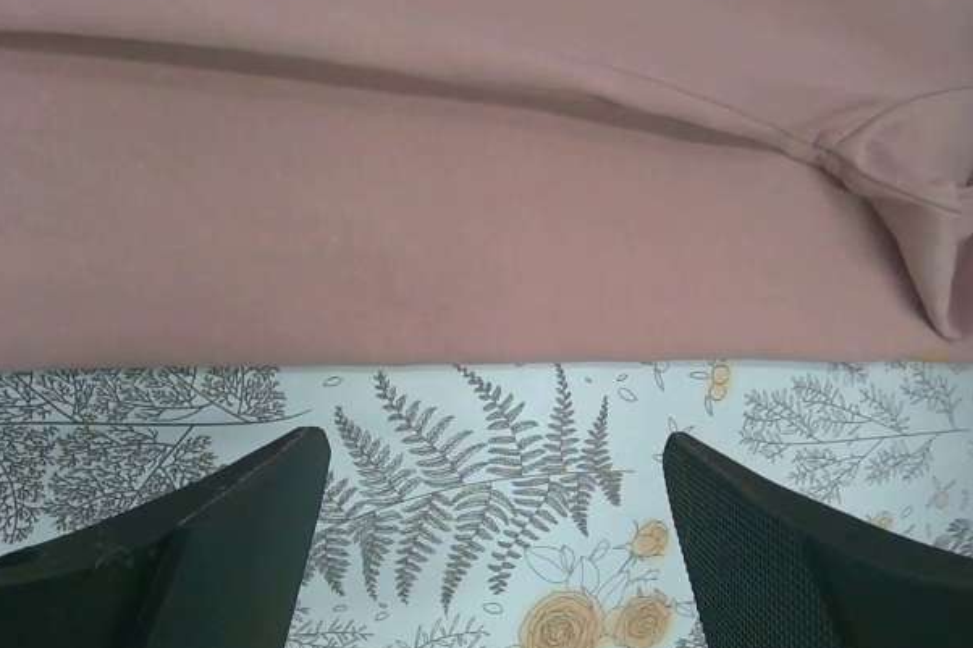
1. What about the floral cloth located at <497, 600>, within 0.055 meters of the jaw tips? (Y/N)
N
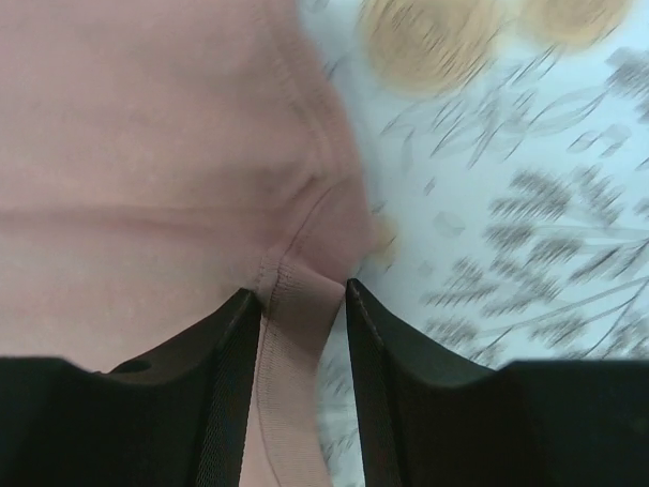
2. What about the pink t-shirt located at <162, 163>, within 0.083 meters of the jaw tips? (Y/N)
Y
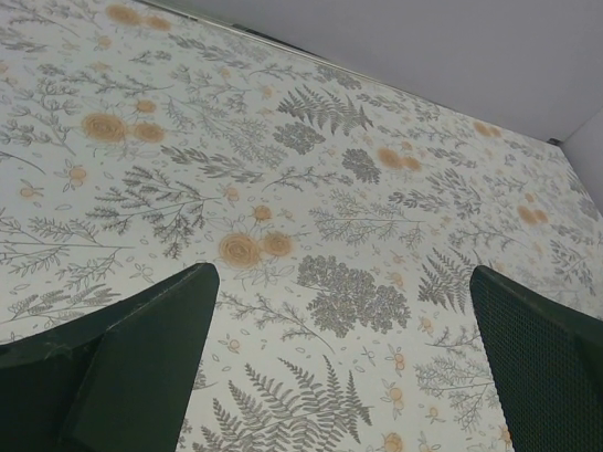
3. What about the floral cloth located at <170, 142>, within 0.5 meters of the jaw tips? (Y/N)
Y
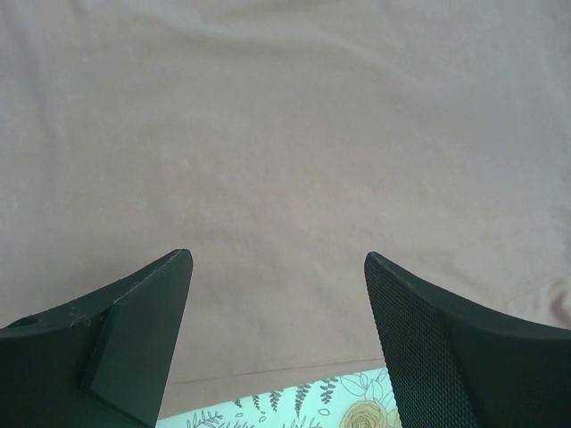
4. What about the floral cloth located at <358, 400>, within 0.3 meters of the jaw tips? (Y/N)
Y
